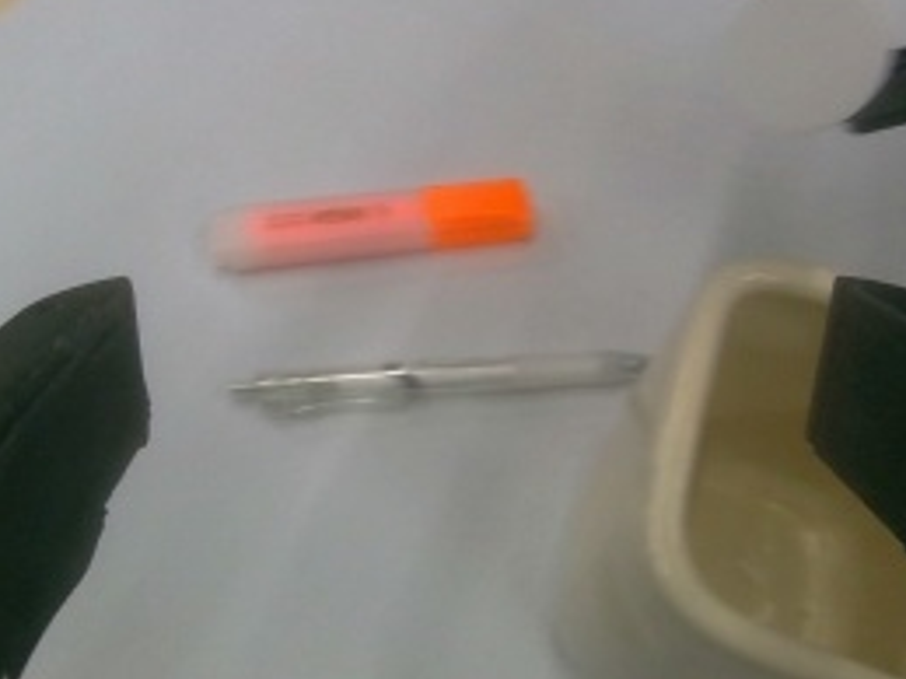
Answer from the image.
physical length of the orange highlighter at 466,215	0.120 m
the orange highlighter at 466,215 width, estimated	0.023 m
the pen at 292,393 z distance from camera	0.252 m
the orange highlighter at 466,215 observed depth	0.282 m
